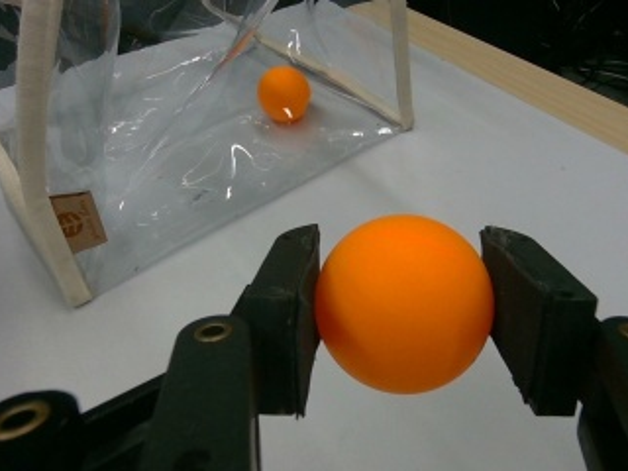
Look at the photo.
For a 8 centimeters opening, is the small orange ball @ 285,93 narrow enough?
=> Yep.
